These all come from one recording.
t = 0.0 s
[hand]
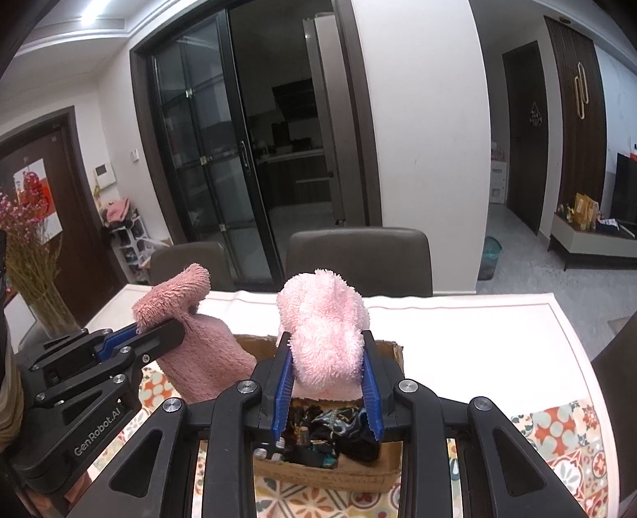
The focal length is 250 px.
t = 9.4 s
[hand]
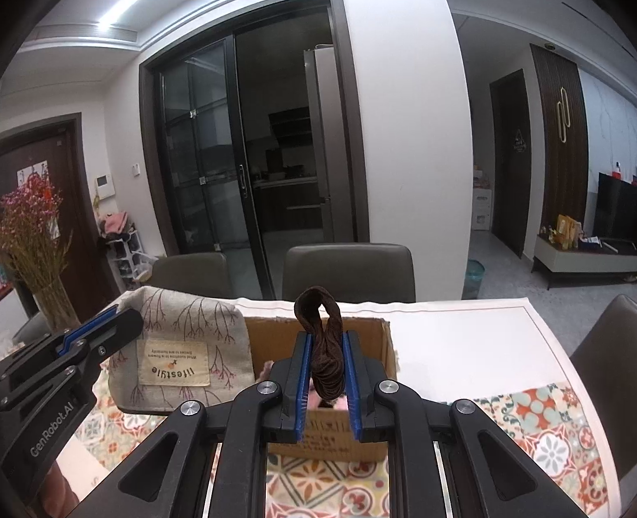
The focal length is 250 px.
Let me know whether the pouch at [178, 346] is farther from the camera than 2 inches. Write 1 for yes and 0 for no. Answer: 1
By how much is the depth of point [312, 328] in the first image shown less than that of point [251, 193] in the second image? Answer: 56.8 inches
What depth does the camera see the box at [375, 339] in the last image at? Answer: 13.1 inches
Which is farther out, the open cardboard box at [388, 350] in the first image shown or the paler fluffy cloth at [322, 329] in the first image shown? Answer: the open cardboard box
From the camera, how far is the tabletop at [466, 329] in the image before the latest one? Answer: 16.3 inches
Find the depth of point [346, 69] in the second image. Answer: 40.9 inches
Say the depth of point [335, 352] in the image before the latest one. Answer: 3.4 inches
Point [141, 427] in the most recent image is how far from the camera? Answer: 12.0 inches
